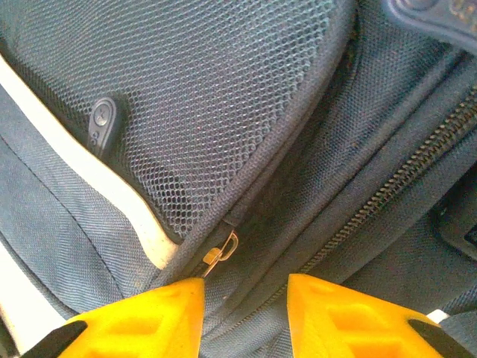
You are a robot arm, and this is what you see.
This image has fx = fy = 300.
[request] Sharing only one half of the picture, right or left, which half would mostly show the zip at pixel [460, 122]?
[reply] right
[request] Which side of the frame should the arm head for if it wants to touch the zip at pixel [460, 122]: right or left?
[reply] right
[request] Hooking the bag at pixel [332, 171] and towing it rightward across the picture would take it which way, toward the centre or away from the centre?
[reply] away from the centre
